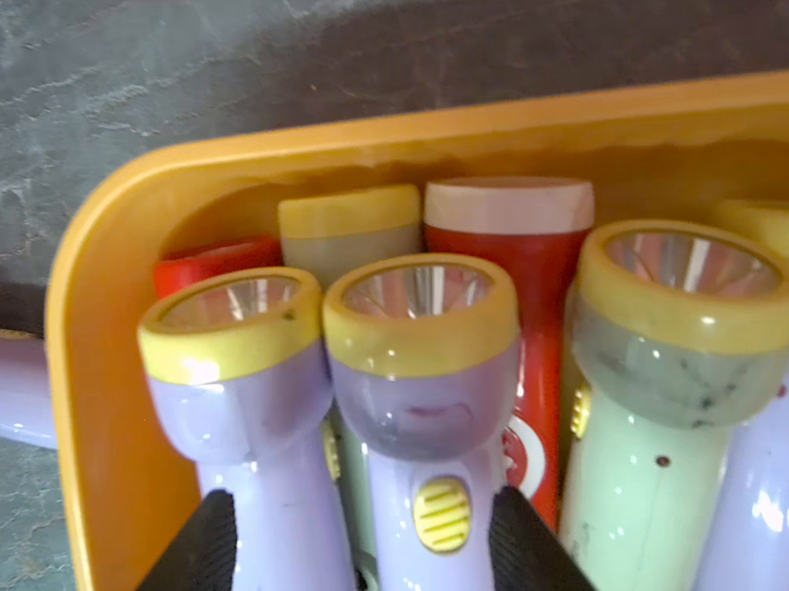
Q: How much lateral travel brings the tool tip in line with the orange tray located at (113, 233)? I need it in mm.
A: left by 72
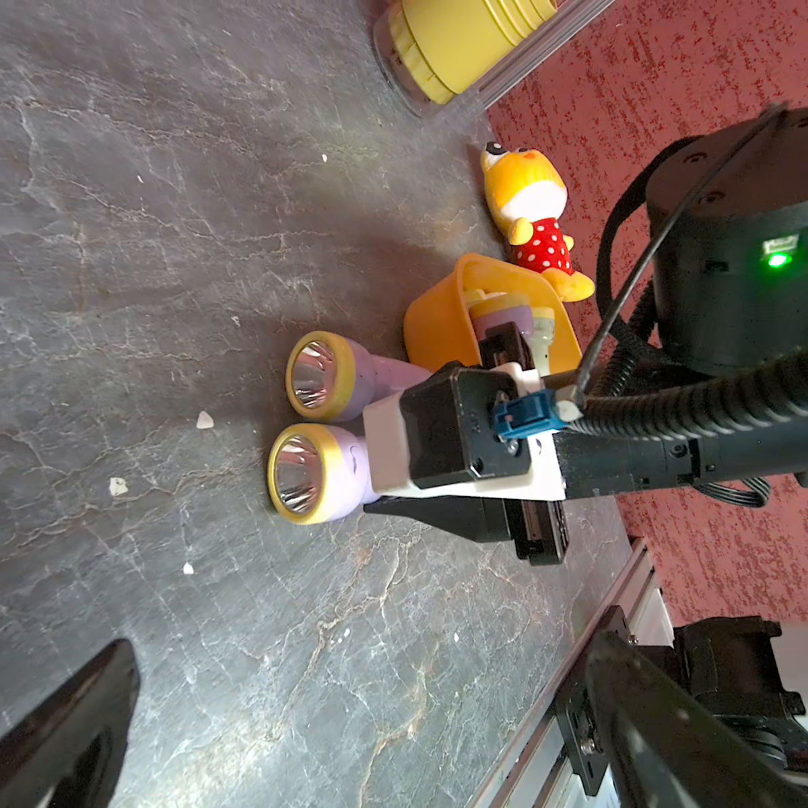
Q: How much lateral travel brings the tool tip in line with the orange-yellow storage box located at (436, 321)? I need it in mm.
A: right by 53
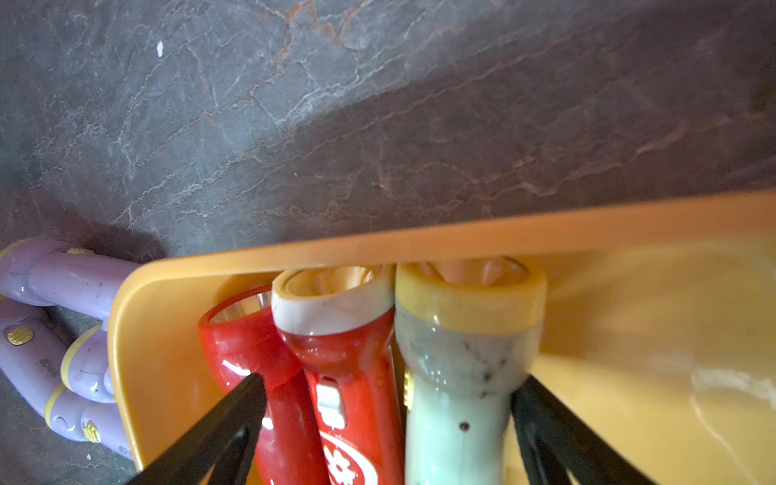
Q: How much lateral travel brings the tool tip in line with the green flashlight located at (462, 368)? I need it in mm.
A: right by 21
